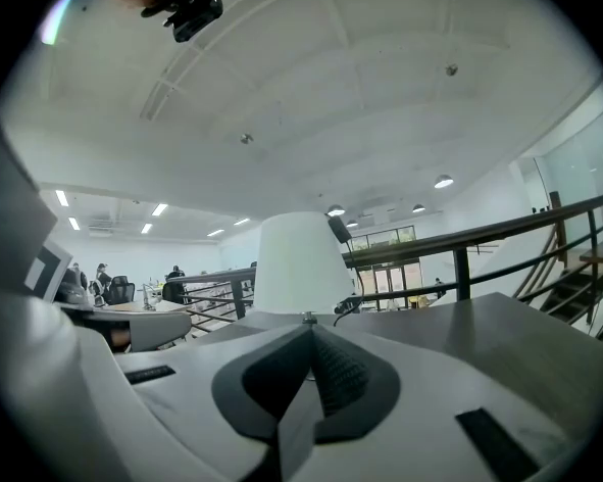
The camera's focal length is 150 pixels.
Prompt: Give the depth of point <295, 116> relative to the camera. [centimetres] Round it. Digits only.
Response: 230

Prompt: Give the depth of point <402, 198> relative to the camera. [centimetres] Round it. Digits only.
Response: 454

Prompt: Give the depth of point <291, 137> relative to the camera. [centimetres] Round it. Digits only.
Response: 275

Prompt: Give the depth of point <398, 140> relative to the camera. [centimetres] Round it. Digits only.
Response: 281

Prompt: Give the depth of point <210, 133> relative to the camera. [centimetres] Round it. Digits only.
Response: 224

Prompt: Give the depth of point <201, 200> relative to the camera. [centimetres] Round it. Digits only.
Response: 223

